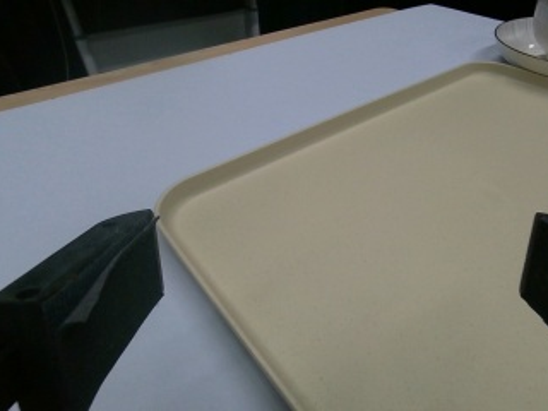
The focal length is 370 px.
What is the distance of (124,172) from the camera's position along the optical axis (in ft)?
0.912

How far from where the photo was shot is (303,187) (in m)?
0.251

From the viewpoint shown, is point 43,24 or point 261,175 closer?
point 261,175

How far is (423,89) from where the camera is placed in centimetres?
34.5

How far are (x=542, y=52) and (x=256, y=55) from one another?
319mm

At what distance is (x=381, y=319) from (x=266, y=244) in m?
0.076

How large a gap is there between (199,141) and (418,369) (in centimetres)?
23.0

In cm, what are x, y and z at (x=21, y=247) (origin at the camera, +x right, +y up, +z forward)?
(-14.5, -2.4, 22.5)

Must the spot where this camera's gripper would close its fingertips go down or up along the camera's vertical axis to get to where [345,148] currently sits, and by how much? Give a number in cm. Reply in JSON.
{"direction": "up", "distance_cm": 5.1}

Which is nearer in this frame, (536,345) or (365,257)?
(536,345)

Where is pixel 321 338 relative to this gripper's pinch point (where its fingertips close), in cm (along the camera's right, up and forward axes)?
(0.2, -5.4, 5.5)

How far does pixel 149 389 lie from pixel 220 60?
0.380 meters

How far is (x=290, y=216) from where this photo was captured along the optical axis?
0.751 feet

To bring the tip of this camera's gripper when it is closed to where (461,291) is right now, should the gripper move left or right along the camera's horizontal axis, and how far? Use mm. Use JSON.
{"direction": "right", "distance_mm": 76}

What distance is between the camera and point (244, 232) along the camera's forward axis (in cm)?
22.2

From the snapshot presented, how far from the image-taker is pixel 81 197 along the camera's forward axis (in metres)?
0.257

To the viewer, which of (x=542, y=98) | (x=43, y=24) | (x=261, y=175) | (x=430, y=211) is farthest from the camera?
(x=43, y=24)

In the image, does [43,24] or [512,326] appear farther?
[43,24]

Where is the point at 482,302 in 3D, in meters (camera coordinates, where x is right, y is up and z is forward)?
(0.103, -0.048, 0.175)

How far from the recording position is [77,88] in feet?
1.451

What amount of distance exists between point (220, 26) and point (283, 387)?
5.975 ft

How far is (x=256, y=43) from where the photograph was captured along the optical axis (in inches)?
21.36

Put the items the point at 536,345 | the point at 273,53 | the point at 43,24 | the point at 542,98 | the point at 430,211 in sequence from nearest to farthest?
the point at 536,345, the point at 430,211, the point at 542,98, the point at 273,53, the point at 43,24

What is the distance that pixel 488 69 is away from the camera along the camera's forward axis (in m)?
0.374

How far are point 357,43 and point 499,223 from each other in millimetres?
347

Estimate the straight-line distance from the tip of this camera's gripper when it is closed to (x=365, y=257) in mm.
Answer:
98

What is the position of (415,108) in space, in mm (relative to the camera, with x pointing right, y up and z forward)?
(129, 88, 327)
